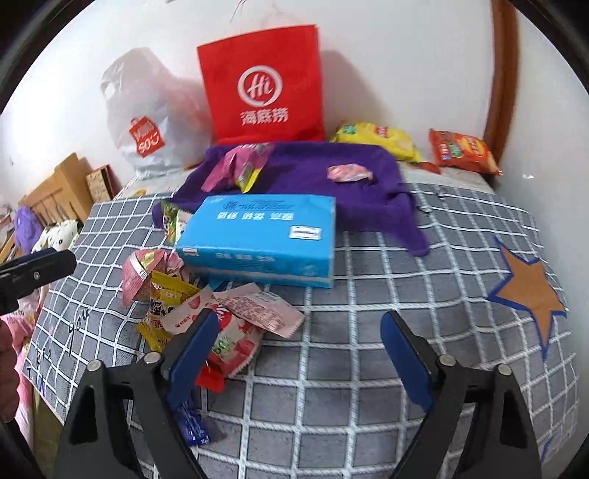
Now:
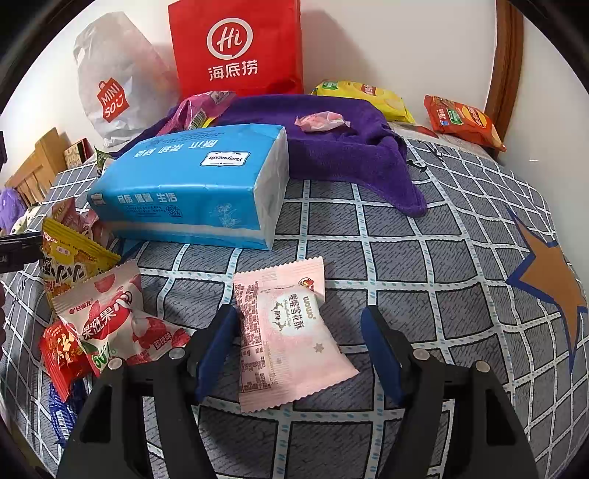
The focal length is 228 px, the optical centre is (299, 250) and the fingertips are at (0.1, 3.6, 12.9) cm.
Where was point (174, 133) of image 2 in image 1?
[242, 194]
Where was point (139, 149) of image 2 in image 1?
[218, 210]
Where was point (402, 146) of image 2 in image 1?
[412, 198]
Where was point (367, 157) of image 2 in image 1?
[388, 216]
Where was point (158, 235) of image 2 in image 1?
[244, 279]
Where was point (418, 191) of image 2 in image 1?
[424, 236]
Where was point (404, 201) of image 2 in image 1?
[414, 246]
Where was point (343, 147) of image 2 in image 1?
[372, 209]
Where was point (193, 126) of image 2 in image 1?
[243, 177]
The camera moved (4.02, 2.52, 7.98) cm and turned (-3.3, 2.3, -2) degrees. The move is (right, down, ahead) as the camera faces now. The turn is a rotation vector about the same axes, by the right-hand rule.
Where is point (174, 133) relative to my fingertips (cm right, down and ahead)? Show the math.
In image 1: (242, 194)
Lens distortion: too large to triangulate
Estimated depth ≈ 15.3 cm
Right of the camera ≈ -10.6 cm
Down from the camera ≈ -9.9 cm
From the fingertips = (right, down, depth) − fingertips = (-10.6, -9.9, 15.3) − (0.1, 3.6, 12.9) = (-10.7, -13.5, 2.4) cm
Is that point where the fingertips would close? no
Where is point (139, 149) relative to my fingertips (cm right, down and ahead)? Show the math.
In image 1: (218, 210)
Lens distortion: too large to triangulate
Estimated depth ≈ 14.2 cm
Right of the camera ≈ -13.5 cm
Down from the camera ≈ -8.5 cm
From the fingertips = (right, down, depth) − fingertips = (-13.5, -8.5, 14.2) − (0.1, 3.6, 12.9) = (-13.6, -12.1, 1.3) cm
Is that point where the fingertips would close? no
